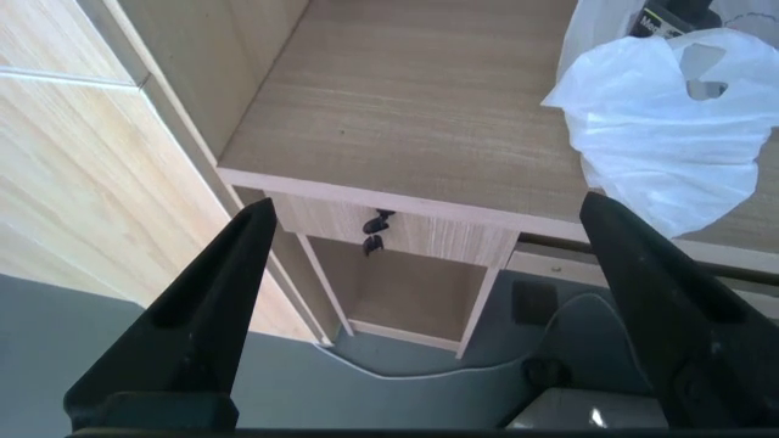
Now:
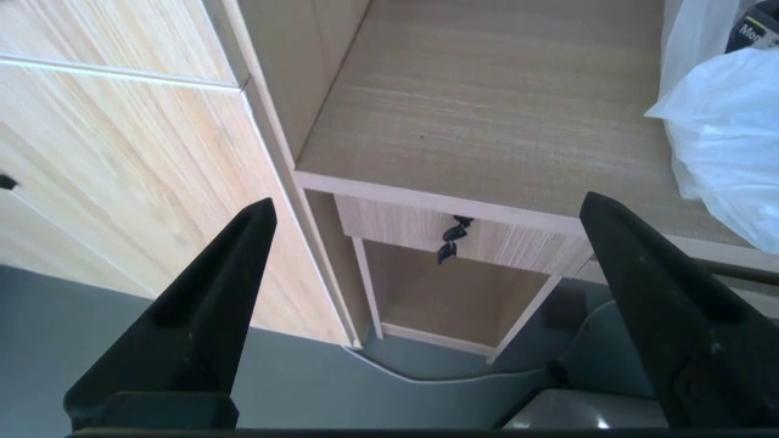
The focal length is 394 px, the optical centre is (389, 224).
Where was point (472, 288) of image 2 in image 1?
[439, 285]
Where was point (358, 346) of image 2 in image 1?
[328, 343]
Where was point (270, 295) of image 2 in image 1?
hidden
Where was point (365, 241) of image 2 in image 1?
[309, 237]
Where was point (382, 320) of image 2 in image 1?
[349, 317]
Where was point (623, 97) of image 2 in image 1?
[545, 90]
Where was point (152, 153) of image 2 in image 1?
[79, 153]
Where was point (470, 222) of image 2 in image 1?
[390, 214]
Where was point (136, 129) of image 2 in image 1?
[57, 129]
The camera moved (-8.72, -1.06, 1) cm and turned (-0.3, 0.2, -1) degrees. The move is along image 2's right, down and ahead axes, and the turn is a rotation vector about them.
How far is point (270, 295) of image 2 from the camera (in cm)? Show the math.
Same point in image 1: hidden, so can't triangulate
Estimated depth: about 73.1 cm
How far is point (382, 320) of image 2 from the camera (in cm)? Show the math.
Same point in image 1: (349, 317)
Lens distortion: small
Corrected for the turn = (349, 317) rotated by (0.3, -0.2, 1) degrees = (346, 314)
Shift in x = 346 - 382 = -36 px
Pixels from centre = 346 - 389 = -43 px
Depth = (focal length * move right - pixels from centre * move ahead) / shift = (394 * (-8.72) - (-43) * 1) / (-36) = (-3435.68 - (-43)) / (-36) = -3392.68 / (-36) = 94.2 cm
